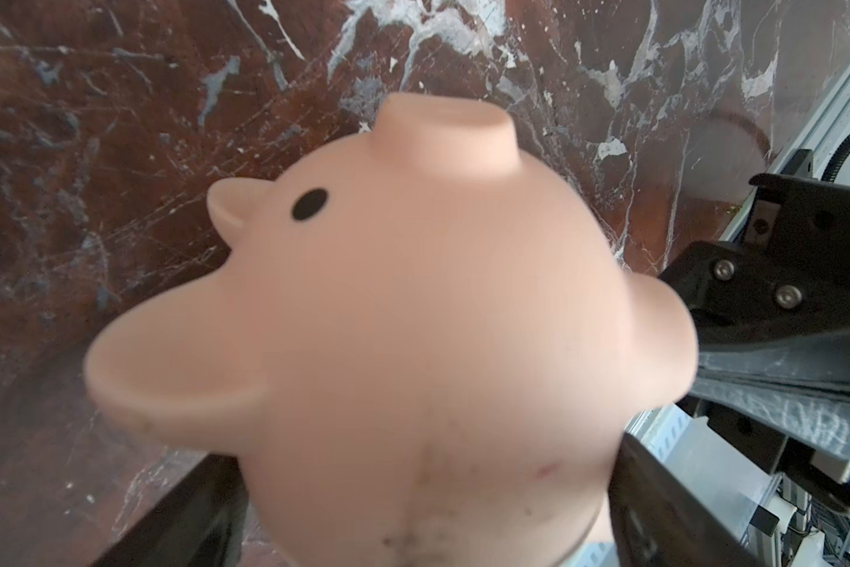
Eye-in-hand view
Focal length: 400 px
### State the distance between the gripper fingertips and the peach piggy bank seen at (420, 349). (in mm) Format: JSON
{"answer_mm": 46}

